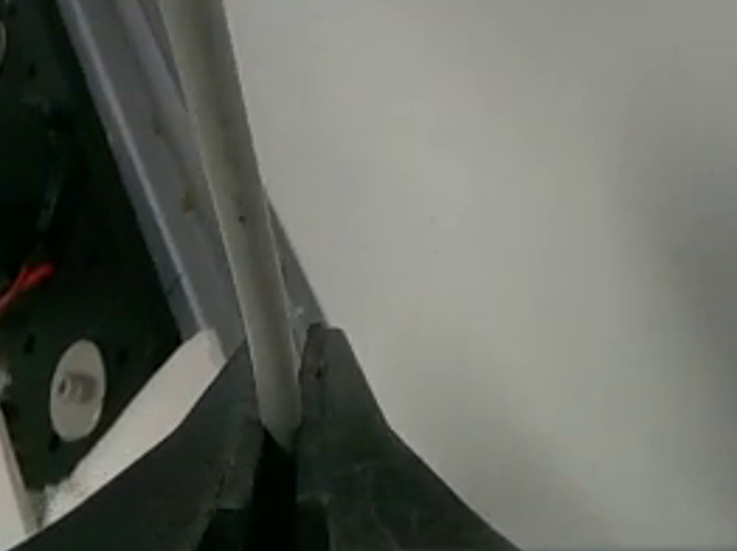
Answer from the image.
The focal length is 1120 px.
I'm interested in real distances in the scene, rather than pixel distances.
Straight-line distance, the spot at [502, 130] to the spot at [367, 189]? Around 4.3 cm.
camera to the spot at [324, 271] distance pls Approximately 27.5 cm.
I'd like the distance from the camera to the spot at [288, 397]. The camera is 11.2 cm from the spot at [288, 397].
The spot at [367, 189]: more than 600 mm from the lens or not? No.
